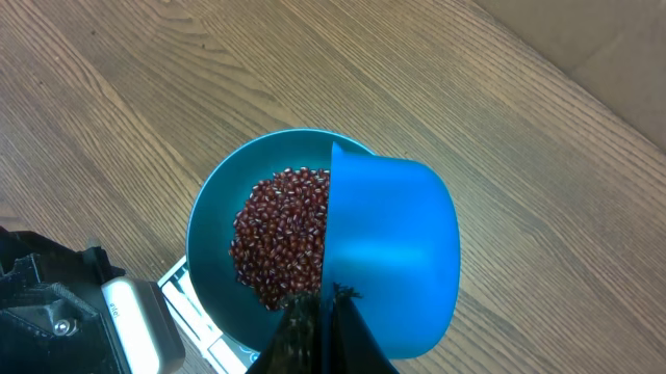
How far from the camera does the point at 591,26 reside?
0.326m

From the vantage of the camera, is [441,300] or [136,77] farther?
[136,77]

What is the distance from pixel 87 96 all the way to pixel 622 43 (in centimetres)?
55.8

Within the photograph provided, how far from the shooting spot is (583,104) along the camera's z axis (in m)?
0.372

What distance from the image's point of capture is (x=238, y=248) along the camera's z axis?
0.294 m

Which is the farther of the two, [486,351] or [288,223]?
[486,351]

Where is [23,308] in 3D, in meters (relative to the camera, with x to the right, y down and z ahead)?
(-0.107, 0.043, 0.117)

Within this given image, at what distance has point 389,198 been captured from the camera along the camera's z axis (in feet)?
0.349

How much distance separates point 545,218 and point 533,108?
4.82 inches

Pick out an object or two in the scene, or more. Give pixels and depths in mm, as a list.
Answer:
- blue scoop (389,249): 102 mm

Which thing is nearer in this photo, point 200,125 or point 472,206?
point 472,206

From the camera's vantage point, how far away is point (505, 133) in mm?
366

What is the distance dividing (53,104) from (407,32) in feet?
1.359

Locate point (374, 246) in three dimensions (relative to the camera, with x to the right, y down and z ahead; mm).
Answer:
(13, 18, 102)

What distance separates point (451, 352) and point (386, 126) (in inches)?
9.32

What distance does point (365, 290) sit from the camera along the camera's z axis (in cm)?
10.0

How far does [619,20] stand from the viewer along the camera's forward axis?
1.003ft

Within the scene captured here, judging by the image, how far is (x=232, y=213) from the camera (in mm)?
297
